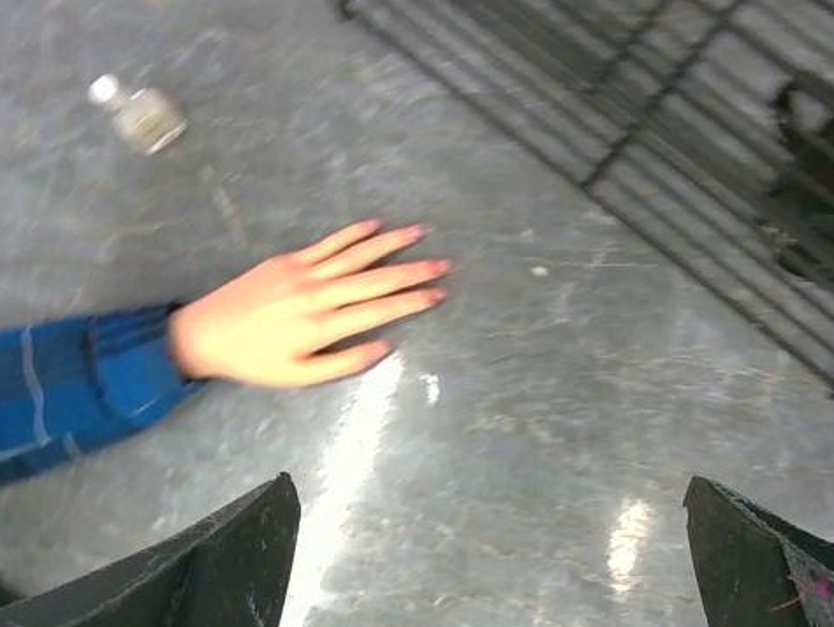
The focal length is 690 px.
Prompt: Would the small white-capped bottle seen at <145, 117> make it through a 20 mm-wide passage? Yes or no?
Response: No

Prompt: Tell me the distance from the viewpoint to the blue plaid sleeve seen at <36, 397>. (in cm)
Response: 45.1 cm.

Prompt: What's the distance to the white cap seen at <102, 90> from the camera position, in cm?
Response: 43.5 cm, roughly.

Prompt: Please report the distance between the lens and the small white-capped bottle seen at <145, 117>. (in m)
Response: Its depth is about 0.466 m.

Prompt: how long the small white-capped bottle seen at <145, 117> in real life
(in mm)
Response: 65 mm, roughly.

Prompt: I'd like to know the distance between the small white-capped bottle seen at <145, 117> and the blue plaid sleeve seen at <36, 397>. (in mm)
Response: Around 202 mm, point to point.

